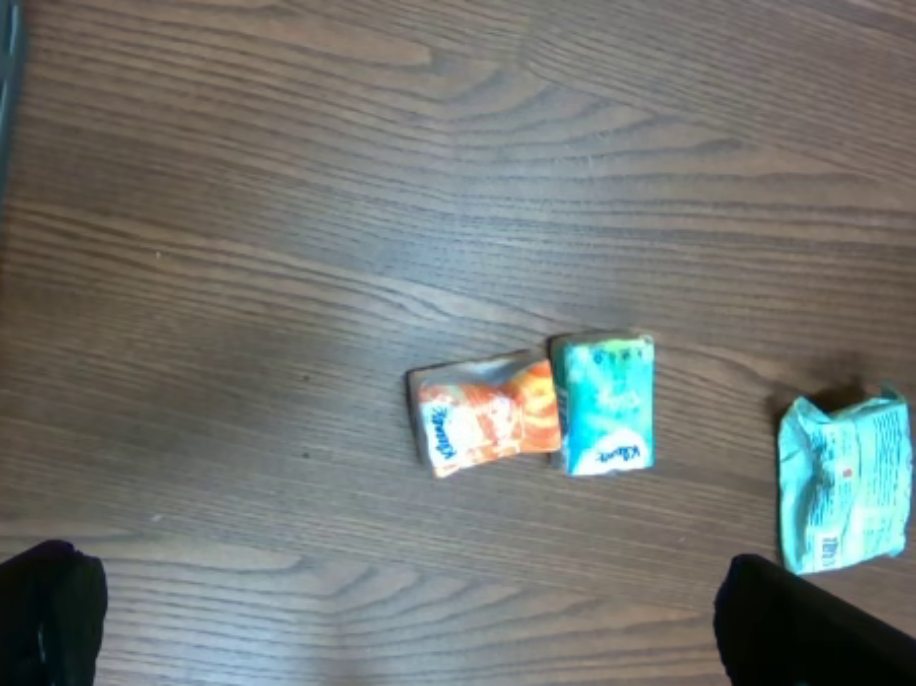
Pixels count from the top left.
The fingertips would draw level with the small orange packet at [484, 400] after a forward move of 224 millimeters.
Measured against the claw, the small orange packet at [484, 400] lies right.
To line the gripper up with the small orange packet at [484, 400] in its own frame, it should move 42 millimeters right and 102 millimeters down.
